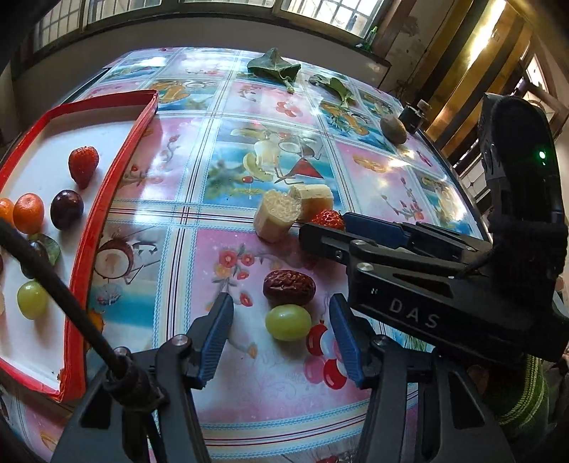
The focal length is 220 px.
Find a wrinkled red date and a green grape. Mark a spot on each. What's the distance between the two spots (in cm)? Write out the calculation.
Wrinkled red date: pixel (289, 287), depth ~ 12.1 cm
Green grape: pixel (288, 322), depth ~ 10.9 cm
Difference in the image plane ~ 1.7 cm
Depth difference = 12.1 - 10.9 = 1.2 cm
Total distance = sqrt(difference in the image plane**2 + depth difference**2) = sqrt(1.7**2 + 1.2**2) = 2.1 cm
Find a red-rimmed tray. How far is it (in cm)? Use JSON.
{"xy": [107, 199], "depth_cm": 11.3}
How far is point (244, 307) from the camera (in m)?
0.125
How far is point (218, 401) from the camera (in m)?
0.091
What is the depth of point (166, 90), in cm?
23.2
